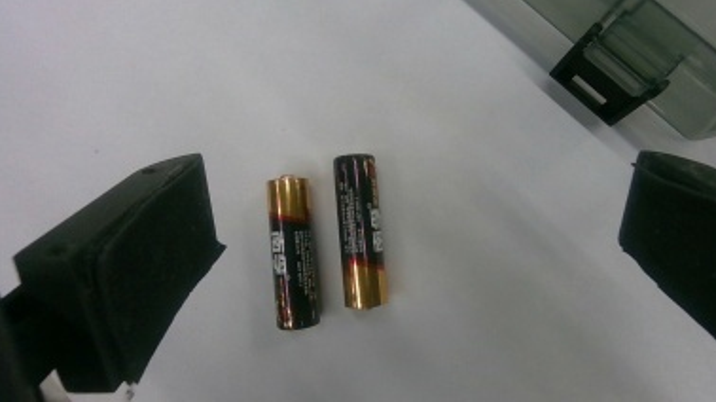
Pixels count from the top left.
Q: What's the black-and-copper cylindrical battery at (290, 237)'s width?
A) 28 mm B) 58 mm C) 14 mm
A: C
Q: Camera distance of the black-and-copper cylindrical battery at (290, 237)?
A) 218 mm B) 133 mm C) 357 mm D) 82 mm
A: B
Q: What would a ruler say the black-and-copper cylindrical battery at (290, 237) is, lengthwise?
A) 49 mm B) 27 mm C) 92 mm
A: A
